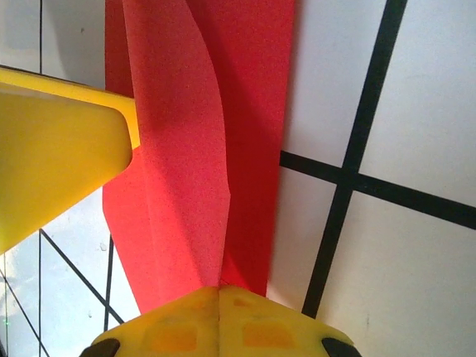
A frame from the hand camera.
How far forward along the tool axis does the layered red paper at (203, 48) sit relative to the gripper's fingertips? 3.8 cm along the approach axis.
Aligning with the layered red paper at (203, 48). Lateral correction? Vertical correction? Approximately 0.4 cm left and 6.5 cm up.
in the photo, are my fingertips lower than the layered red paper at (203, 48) Yes.
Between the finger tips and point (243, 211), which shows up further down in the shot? In the shot, the finger tips appear further down.
